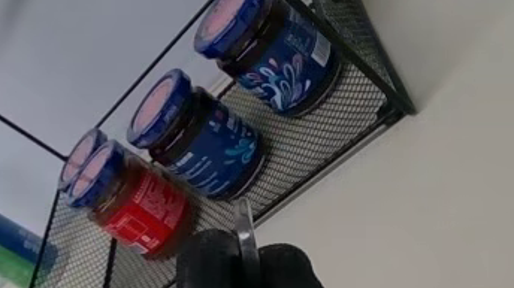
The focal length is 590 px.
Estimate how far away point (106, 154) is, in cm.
40.6
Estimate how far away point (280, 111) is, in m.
0.387
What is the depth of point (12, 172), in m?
0.641
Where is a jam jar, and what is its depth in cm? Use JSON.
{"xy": [259, 39], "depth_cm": 34.8}
